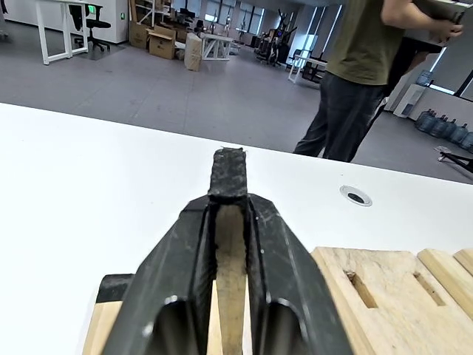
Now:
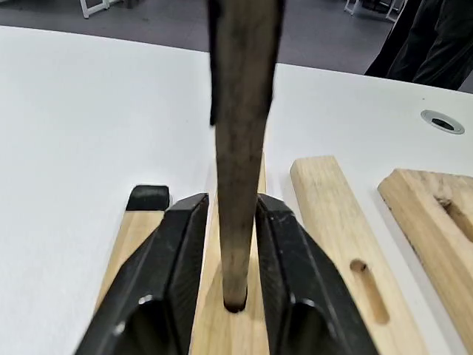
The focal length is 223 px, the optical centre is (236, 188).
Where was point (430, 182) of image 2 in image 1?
[340, 257]
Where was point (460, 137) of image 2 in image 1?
[369, 209]
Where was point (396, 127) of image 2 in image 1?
[322, 202]
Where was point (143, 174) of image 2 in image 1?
[110, 259]
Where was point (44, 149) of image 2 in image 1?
[13, 236]
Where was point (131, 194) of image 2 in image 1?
[101, 284]
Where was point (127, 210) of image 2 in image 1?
[97, 302]
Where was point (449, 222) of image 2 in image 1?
[353, 292]
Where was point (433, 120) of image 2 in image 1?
[349, 194]
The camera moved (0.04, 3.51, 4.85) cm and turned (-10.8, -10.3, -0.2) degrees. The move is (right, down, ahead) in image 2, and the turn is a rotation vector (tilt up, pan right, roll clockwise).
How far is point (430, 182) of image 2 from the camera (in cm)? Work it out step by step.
In image 1: (340, 257)
Lens distortion: small
With the camera's turn undone = (340, 257) rotated by (10.8, 10.3, 0.2) degrees = (388, 218)
Parallax in x = 388 - 430 = -42 px
Pixels from centre = 388 - 236 = 152 px
Depth = (focal length * move right - pixels from centre * move ahead) / parallax = (223 * 0.04 - 152 * 4.85) / (-42) = (8.92 - 737.2) / (-42) = -728.28 / (-42) = 17.3 cm
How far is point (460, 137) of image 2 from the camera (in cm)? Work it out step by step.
In image 1: (369, 209)
Lens distortion: small
With the camera's turn undone = (369, 209) rotated by (10.8, 10.3, 0.2) degrees = (431, 167)
Parallax in y = 167 - 137 = 30 px
Pixels from centre = 167 - 188 = -21 px
Depth = (focal length * move down - pixels from centre * move ahead) / parallax = (223 * 3.51 - (-21) * 4.85) / 30 = (782.73 - (-101.85)) / 30 = 884.58 / 30 = 29.5 cm
